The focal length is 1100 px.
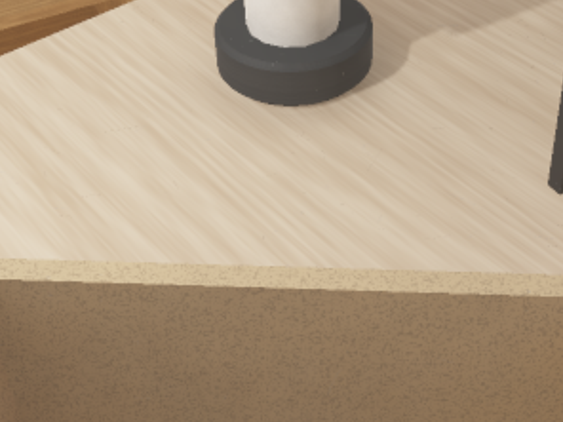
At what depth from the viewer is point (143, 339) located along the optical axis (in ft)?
1.10

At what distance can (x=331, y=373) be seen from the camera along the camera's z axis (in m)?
0.34

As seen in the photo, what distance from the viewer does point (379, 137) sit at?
70.8 cm

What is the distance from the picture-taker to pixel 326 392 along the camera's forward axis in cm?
34.4

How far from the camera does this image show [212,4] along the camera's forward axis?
0.83 m
